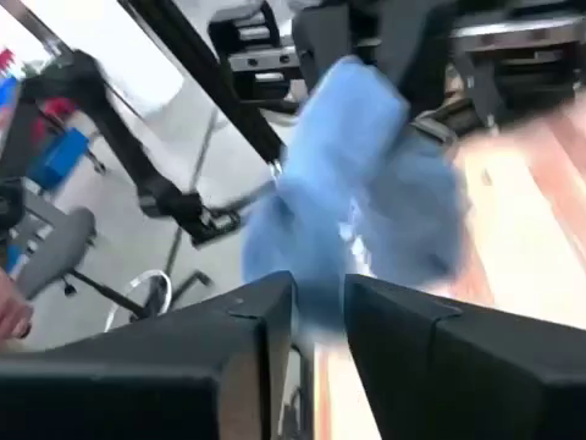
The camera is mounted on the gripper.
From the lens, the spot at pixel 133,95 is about 453.7 cm away.
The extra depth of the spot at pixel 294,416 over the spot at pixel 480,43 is 28.6 cm.
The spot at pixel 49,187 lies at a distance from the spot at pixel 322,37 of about 449.2 cm.
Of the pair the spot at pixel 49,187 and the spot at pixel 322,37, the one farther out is the spot at pixel 49,187.
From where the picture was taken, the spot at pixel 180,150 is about 372.6 cm away.
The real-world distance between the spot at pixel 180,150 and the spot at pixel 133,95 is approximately 137.1 cm.
